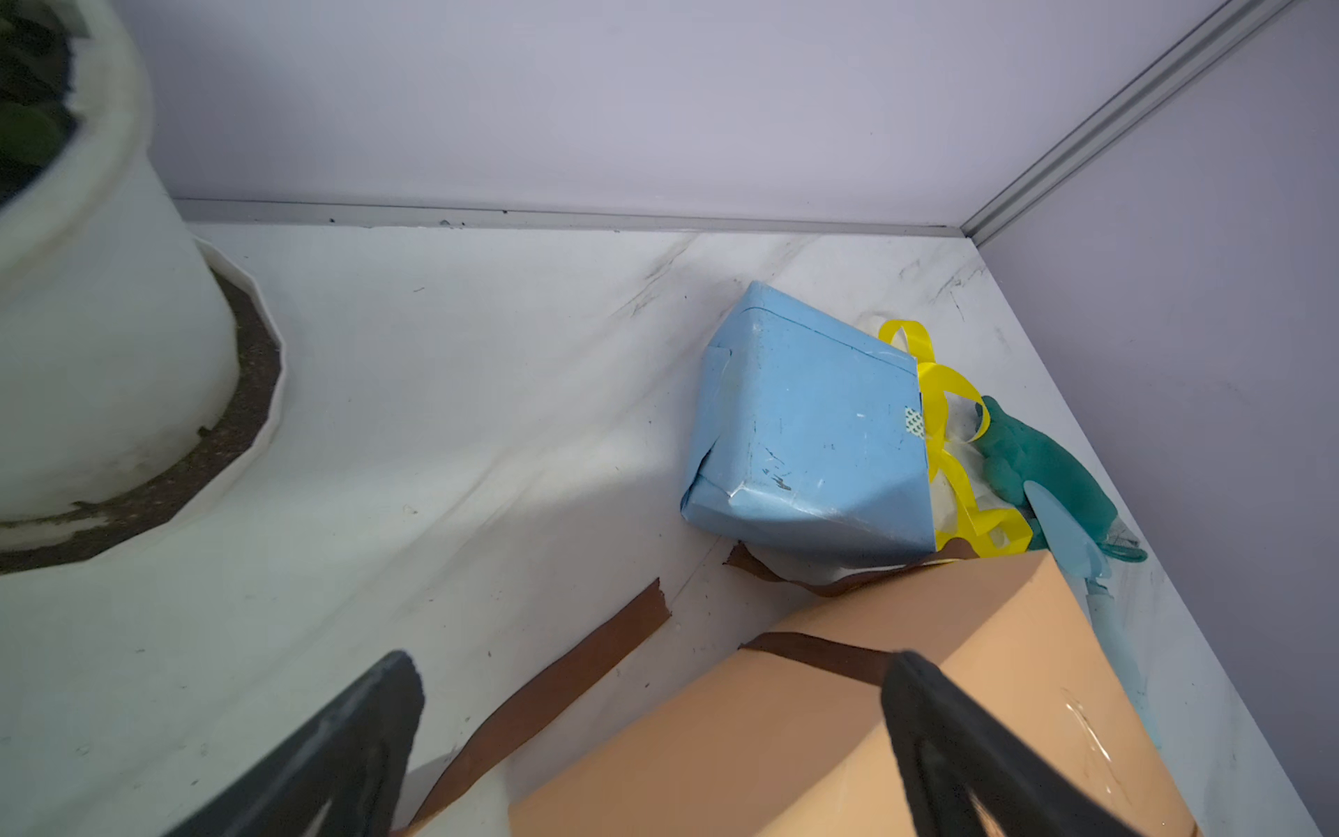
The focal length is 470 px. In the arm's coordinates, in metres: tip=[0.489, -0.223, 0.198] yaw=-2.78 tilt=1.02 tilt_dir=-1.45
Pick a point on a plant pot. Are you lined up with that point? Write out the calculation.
Plant pot: at (107, 326)
Where the gripper would land if it went straight down: (535, 688)
Gap right in the image: about -0.158 m
Gap up in the image: about 0.092 m
Image right, in the arm's axes = (cos(yaw), sin(yaw)) = (cos(-2.78), sin(-2.78)) = (-0.935, -0.354)
Image up, in the arm's axes = (-sin(yaw), cos(yaw)) = (0.354, -0.935)
Move = gap right * image right + gap up * image up = -0.158 * (-0.935, -0.354) + 0.092 * (0.354, -0.935) = (0.180, -0.030) m
Goal = tip + move = (0.489, -0.223) + (0.180, -0.030) = (0.669, -0.253) m
Length of the move = sqrt(0.180^2 + (-0.030)^2) = 0.182 m
Lined up (within 0.02 m)? 0.182 >= 0.02, so no
